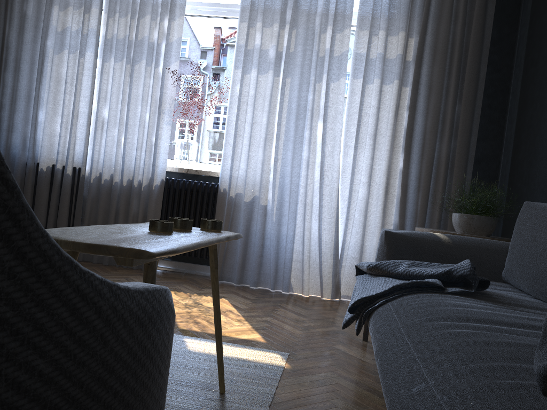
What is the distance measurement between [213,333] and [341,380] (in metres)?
0.70

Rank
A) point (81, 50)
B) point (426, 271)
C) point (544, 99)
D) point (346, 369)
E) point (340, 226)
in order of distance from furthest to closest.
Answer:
point (81, 50) → point (340, 226) → point (544, 99) → point (346, 369) → point (426, 271)

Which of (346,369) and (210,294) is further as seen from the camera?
(210,294)

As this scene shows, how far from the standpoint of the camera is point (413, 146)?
3373 mm

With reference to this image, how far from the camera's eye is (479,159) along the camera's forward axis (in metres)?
3.51

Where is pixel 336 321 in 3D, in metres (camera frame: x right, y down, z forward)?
(0.37, 0.64, 2.80)

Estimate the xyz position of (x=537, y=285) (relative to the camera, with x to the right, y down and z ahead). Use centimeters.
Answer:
(93, 26, 167)

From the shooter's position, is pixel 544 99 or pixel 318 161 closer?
pixel 544 99

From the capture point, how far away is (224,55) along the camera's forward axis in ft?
13.1

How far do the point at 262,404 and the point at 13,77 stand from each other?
3566mm

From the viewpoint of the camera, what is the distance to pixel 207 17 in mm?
4026

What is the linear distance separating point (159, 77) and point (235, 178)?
1.00 metres

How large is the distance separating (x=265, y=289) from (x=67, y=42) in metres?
2.54

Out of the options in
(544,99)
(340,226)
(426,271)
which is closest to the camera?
(426,271)

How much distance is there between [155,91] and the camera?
3.64m

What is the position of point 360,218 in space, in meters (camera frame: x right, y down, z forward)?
(0.64, 0.04, 3.47)

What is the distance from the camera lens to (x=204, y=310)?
105 inches

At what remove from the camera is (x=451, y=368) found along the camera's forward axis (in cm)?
90

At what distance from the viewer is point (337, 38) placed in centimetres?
343

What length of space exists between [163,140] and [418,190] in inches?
77.0

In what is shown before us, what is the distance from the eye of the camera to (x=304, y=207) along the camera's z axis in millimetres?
3471

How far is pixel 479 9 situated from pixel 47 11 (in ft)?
10.8

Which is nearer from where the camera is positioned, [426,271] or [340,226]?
[426,271]
